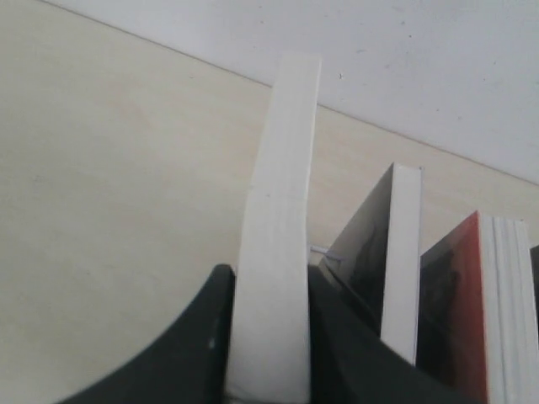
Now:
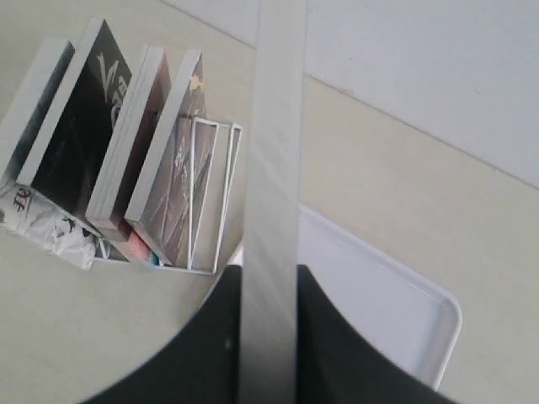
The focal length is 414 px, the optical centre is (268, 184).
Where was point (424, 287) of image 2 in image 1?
out of view
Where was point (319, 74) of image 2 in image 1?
[514, 162]
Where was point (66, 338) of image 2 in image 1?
out of view
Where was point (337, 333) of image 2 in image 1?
on the gripper
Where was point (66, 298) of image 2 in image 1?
out of view
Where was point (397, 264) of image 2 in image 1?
out of view
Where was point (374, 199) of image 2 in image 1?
out of view
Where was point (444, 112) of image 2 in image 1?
out of view
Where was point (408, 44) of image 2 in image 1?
out of view
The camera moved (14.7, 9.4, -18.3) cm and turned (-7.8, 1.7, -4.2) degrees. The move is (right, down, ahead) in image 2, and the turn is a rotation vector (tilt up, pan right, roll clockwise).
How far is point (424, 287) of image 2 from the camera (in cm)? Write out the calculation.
In image 1: out of view, so can't triangulate
Depth by eye ≈ 48.7 cm
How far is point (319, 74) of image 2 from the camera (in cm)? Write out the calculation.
In image 1: (514, 162)
Lens distortion: small
Without the rotation = (514, 162) rotated by (7.8, -1.7, 4.2) degrees = (504, 123)
Parallax in x = 504 − 319 = 185 px
Pixels from centre = 504 − 268 = 236 px
Depth = (focal length × move right − pixels from centre × move ahead) / parallax = (414 × 14.7 − 236 × (-18.3)) / 185 = (6085.8 − (-4318.8)) / 185 = 10404.6 / 185 = 56.2 cm
